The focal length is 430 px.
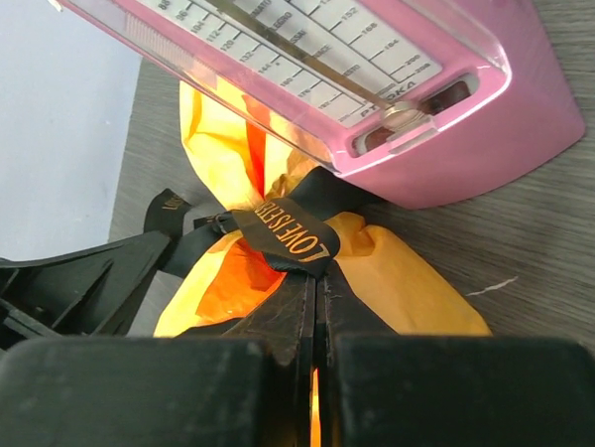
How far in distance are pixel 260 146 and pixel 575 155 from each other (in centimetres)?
15.1

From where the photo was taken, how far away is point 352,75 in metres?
0.139

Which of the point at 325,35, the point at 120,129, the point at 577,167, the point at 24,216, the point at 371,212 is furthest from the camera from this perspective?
the point at 120,129

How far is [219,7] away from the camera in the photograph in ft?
0.363

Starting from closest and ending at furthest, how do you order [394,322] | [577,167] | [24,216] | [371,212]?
[394,322]
[577,167]
[371,212]
[24,216]

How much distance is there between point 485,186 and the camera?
191 millimetres

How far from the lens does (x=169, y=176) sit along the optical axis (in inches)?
16.41

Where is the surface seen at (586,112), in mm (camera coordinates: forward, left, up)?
(171, -122, 47)

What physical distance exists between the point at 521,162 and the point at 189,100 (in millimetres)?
185

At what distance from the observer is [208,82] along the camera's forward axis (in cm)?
13.7

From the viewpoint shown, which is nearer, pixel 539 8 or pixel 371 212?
pixel 539 8

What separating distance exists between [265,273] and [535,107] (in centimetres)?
13.5

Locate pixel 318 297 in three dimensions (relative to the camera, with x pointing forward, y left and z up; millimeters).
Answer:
(107, -5, -18)

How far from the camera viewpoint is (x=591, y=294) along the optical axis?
166 mm

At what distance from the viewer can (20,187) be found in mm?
514

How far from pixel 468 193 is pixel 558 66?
0.066 metres

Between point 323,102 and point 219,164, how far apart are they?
11.5 centimetres

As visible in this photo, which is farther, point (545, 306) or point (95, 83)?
point (95, 83)

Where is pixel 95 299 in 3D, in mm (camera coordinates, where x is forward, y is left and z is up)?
(259, 118, -45)

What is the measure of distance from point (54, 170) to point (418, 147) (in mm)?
506

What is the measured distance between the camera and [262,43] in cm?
12.4

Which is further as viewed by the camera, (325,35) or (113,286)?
(113,286)

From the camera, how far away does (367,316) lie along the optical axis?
0.093 meters
